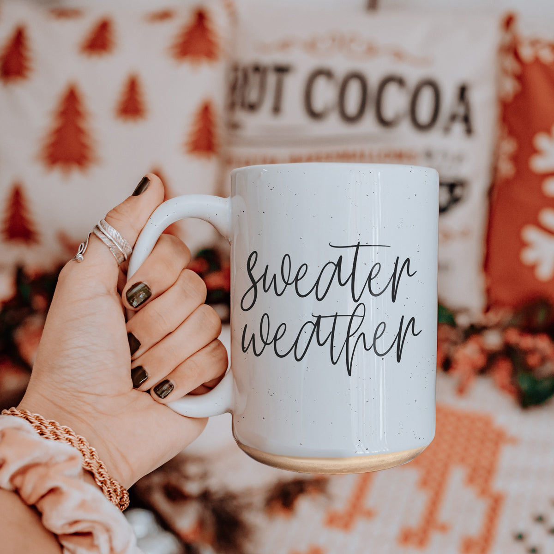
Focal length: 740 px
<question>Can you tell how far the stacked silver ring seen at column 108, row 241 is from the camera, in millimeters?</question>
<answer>approx. 328 millimeters</answer>
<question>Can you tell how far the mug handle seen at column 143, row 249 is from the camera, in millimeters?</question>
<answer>approx. 318 millimeters</answer>
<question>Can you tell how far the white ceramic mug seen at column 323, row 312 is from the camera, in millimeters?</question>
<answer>approx. 284 millimeters</answer>
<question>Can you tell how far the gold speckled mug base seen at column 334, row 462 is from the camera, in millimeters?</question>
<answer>approx. 290 millimeters</answer>
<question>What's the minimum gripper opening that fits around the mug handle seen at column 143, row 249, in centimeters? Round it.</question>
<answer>approx. 5 centimeters</answer>
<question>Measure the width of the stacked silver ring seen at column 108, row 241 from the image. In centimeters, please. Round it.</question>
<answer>approx. 2 centimeters</answer>
